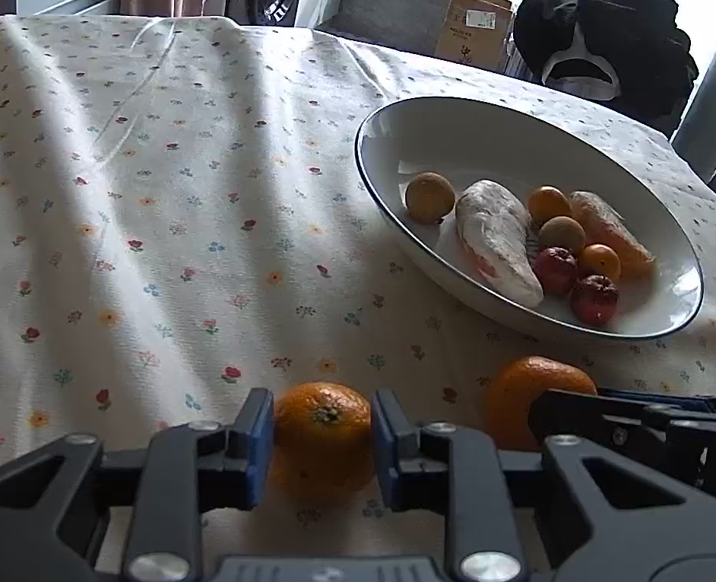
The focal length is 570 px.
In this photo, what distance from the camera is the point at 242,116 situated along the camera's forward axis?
0.340 meters

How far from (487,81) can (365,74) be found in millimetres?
141

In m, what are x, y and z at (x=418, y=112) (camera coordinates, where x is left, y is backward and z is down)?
(-0.038, -0.333, -0.108)

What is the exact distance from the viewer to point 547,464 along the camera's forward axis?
0.091 meters

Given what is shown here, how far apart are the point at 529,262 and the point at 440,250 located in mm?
56

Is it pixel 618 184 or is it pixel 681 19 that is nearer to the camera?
pixel 618 184

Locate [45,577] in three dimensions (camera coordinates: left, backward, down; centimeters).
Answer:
(3.6, -5.2, 3.4)

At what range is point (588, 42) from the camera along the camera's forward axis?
43.46 inches

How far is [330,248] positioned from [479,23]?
232.7 centimetres

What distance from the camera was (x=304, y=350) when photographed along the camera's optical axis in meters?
0.225

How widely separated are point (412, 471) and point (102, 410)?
127 millimetres

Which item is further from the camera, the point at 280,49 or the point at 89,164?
the point at 280,49

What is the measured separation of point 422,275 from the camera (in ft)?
0.903

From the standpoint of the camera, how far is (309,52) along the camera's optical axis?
466mm

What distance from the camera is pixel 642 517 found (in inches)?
2.62

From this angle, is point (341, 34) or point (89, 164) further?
point (341, 34)

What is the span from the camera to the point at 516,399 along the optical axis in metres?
0.197
